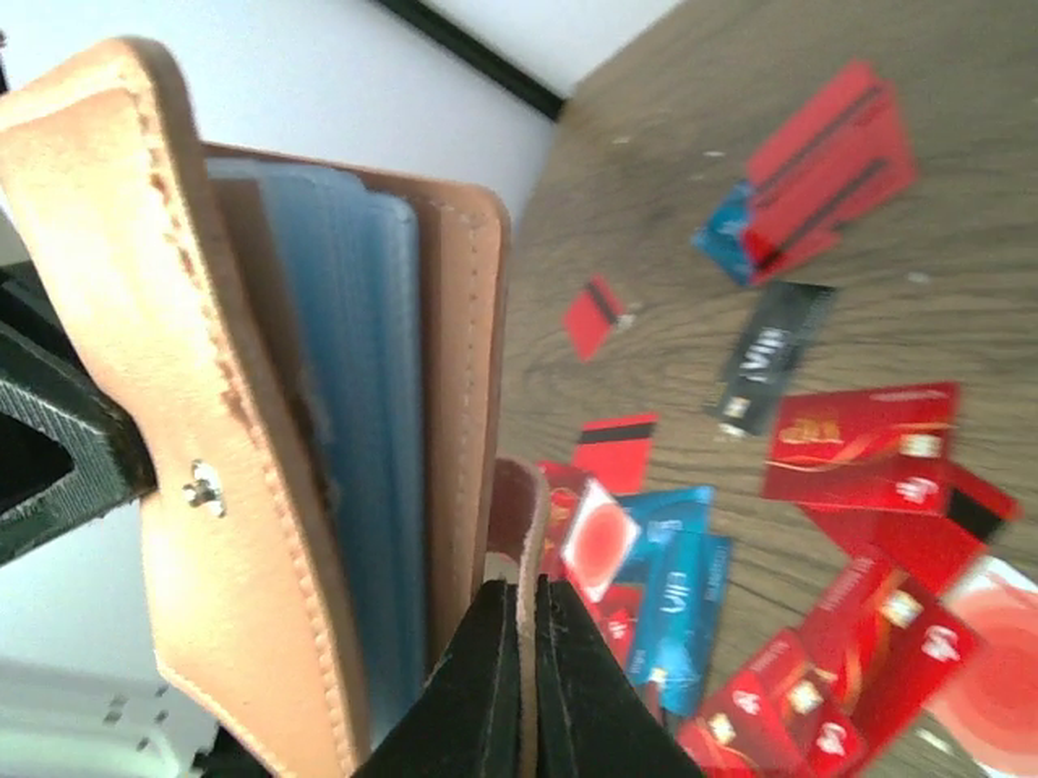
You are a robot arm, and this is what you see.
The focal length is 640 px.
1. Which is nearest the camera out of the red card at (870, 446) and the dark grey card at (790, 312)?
the red card
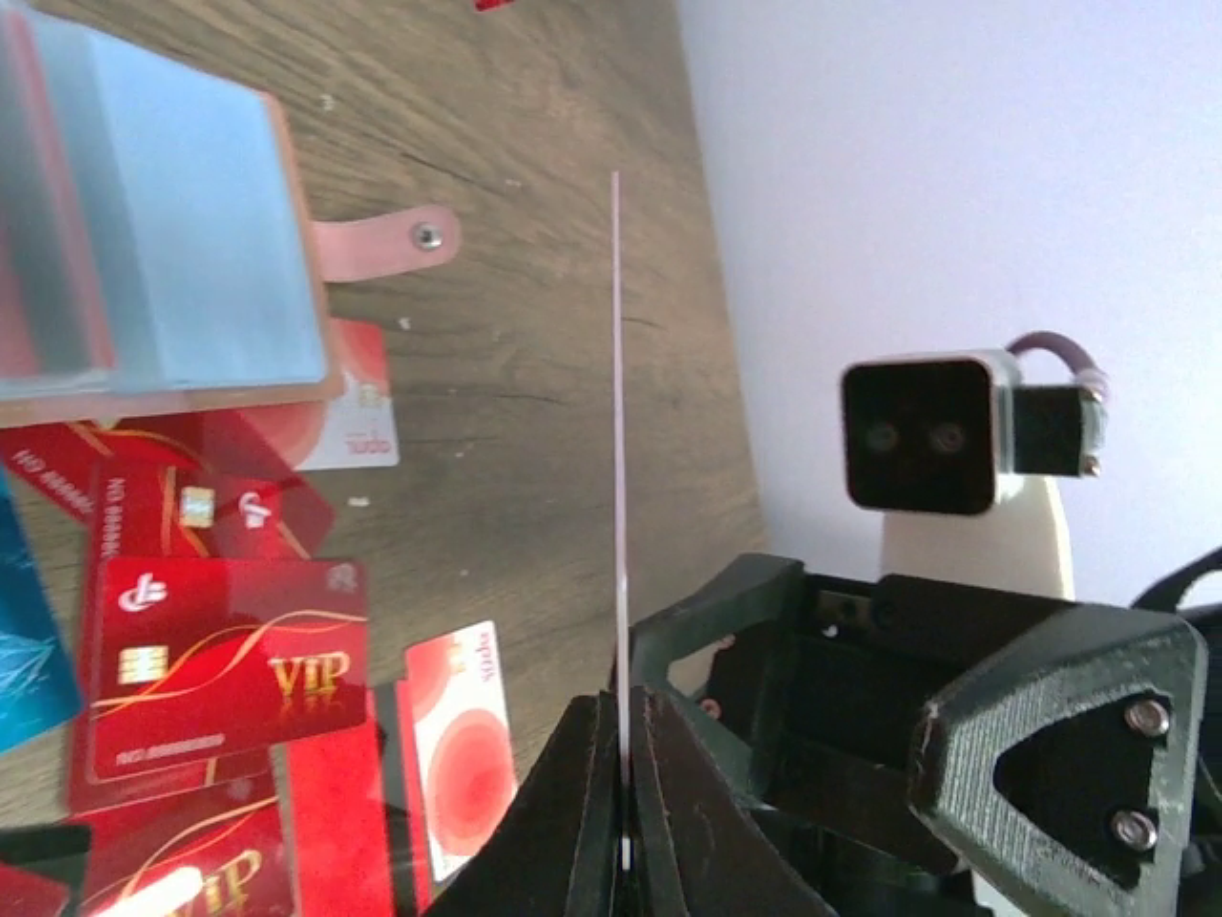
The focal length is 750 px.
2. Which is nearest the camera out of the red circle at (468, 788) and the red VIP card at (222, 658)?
the red VIP card
